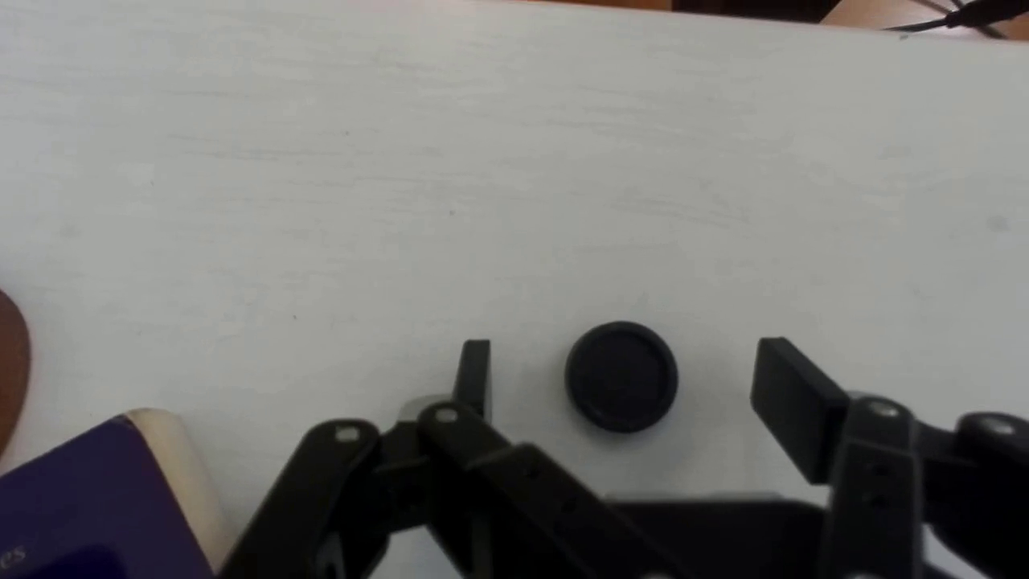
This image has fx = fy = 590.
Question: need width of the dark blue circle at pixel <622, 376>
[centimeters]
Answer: 3.1 cm

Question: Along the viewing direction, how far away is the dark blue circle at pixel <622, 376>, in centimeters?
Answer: 16.6 cm

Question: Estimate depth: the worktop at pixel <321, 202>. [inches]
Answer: 6.8 in

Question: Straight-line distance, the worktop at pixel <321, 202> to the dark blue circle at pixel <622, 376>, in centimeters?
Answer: 10.0 cm

